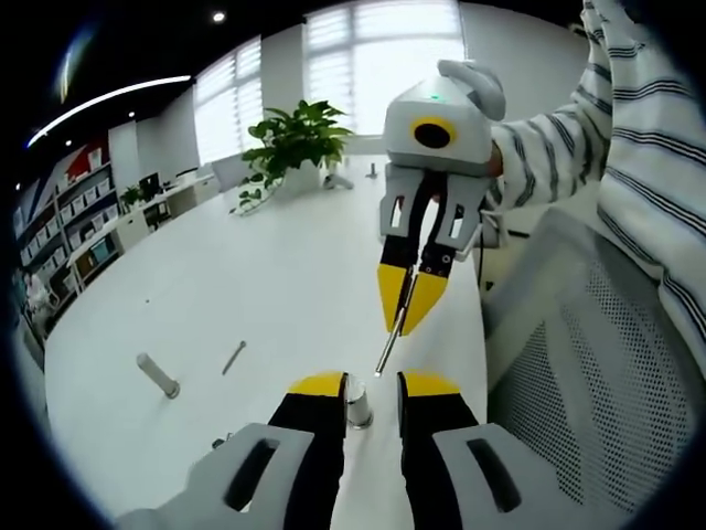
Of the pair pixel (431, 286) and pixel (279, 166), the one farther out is pixel (279, 166).
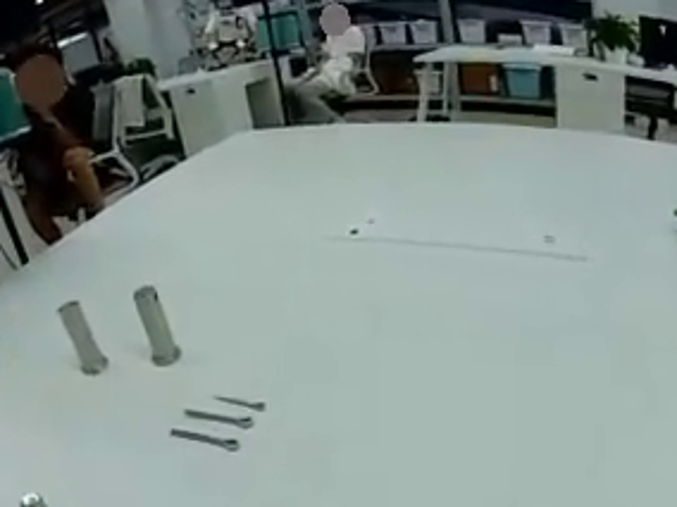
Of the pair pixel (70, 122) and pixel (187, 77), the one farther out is pixel (187, 77).
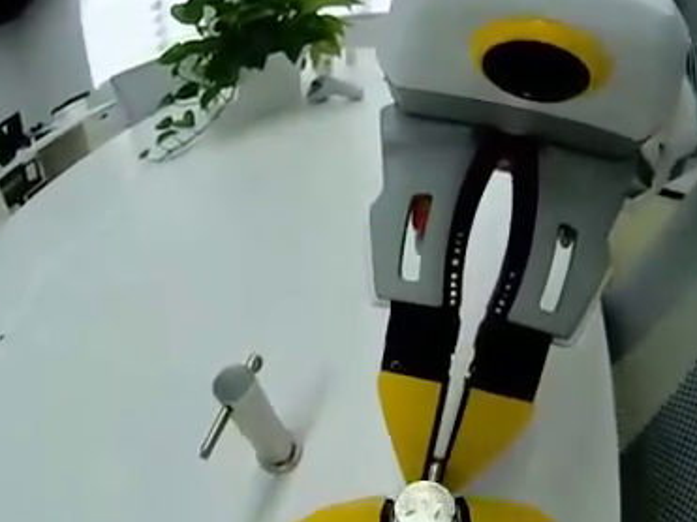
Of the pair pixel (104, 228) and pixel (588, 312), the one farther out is pixel (104, 228).
